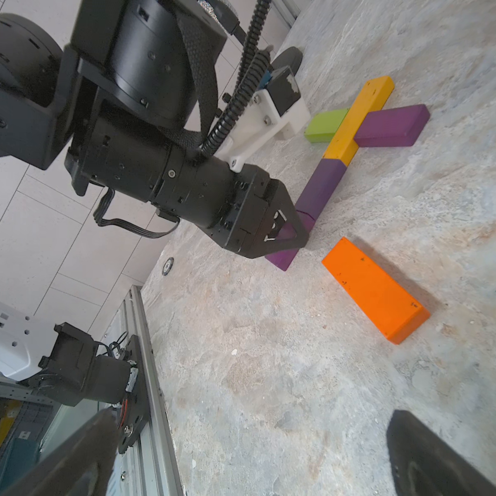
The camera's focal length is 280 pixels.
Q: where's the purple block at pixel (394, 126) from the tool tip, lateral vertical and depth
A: 12.6 cm to the right, then 7.8 cm up, then 21.2 cm forward.
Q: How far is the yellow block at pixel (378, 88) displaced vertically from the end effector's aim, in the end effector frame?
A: 11.0 cm up.
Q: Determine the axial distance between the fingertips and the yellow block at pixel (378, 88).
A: About 27.2 cm.
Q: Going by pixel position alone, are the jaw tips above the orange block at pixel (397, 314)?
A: No.
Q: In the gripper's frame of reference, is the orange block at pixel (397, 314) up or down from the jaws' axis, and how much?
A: 2.1 cm down.
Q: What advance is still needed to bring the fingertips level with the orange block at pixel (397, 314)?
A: About 8.6 cm.
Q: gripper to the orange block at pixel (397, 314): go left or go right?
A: Right.
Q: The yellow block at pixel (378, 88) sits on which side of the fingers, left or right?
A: Right.
